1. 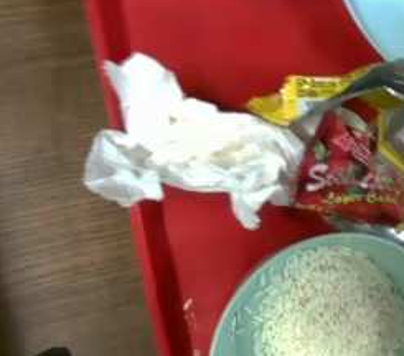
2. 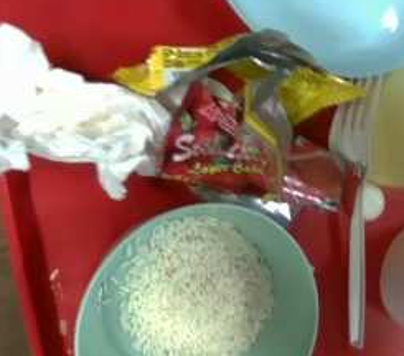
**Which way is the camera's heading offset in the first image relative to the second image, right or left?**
left

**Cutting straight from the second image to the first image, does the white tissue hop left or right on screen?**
right

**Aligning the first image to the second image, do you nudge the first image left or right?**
left

